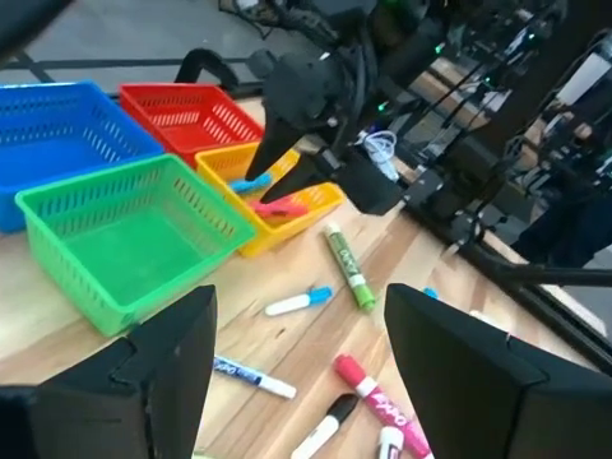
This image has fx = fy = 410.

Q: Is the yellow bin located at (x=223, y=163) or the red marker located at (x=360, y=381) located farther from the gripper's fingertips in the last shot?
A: The yellow bin
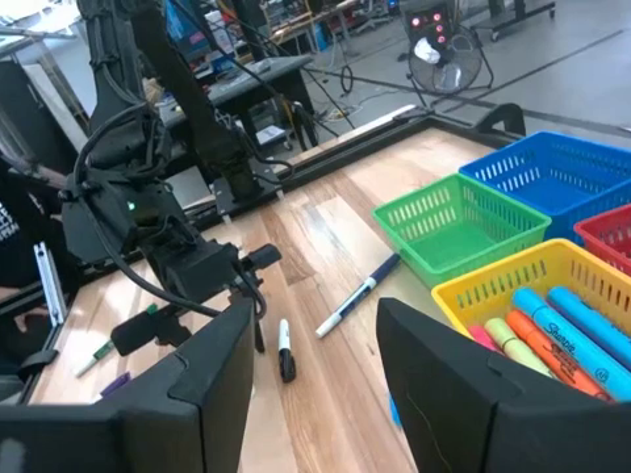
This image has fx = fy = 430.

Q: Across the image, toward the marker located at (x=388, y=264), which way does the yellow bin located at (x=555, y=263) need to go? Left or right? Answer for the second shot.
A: Left
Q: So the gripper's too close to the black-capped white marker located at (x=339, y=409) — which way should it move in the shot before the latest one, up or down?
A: Up
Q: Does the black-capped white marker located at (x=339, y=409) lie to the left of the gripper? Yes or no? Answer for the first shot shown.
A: No
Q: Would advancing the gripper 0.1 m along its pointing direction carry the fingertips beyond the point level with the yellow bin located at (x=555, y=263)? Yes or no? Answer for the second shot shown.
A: No
